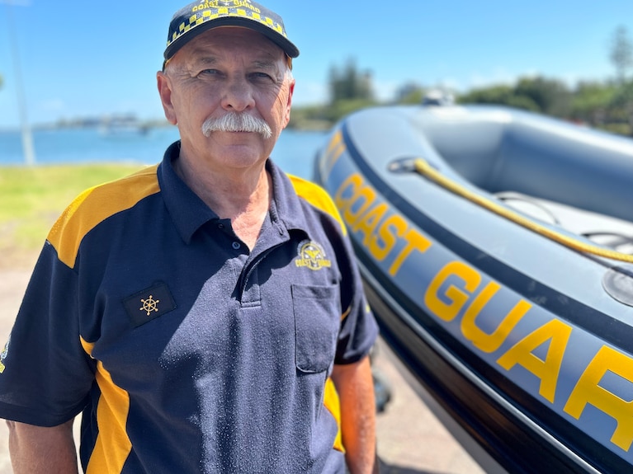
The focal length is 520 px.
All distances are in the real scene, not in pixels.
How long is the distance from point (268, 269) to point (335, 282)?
0.64 feet

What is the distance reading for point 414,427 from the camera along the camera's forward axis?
2331 mm

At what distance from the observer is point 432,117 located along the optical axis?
3082 mm

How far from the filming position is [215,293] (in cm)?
97

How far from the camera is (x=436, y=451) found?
85.1 inches

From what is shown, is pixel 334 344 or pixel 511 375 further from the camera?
pixel 511 375

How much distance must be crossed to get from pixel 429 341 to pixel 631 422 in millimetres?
679

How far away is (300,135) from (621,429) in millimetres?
13333

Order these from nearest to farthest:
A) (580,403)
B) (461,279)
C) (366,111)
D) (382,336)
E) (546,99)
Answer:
(580,403), (461,279), (382,336), (366,111), (546,99)

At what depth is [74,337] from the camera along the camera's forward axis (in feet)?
3.11

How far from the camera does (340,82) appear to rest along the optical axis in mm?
55488

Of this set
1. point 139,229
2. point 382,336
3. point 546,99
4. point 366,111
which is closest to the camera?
point 139,229

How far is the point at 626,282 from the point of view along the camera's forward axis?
4.34ft

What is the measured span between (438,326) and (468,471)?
2.46 feet

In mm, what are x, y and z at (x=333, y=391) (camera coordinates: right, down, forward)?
(41, 381, 1283)

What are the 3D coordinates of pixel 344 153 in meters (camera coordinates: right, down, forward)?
(0.14, -0.43, 2.66)

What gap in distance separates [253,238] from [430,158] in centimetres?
142

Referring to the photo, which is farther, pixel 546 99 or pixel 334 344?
pixel 546 99

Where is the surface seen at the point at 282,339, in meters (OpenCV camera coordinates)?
(-0.07, 0.20, 1.01)

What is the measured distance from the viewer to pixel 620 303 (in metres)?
1.26

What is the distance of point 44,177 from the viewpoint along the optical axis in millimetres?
9467

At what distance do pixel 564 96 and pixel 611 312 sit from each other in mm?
49280

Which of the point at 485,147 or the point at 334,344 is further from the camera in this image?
the point at 485,147
